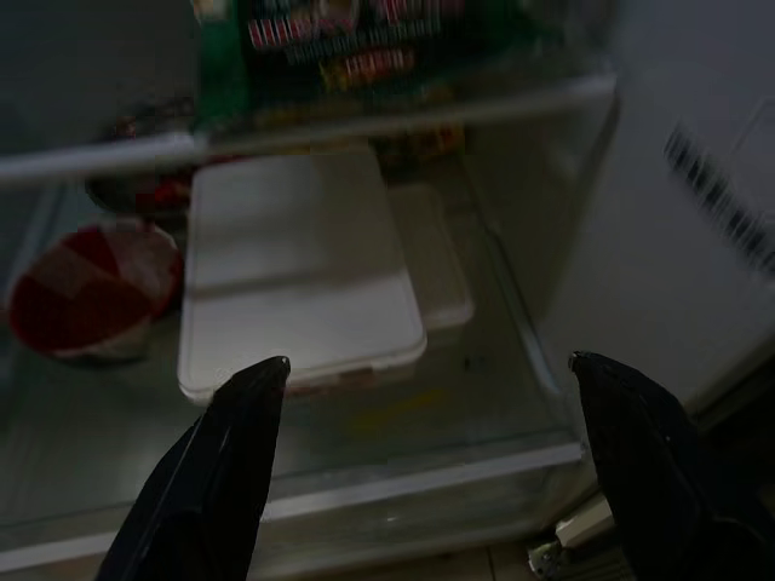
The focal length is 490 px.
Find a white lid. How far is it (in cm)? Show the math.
Pixel: (297, 275)
Endpoints: (187, 287), (401, 249)
Apparent size = √((401 − 187)² + (287 − 249)²) = 217 px
Real size ≈ 13.4 cm
Depth = focal length × real size ÷ apparent size = 490 × 13.4 ÷ 217 = 30.3 cm
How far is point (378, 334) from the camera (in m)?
0.273
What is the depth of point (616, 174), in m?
0.224
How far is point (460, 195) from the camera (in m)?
0.444
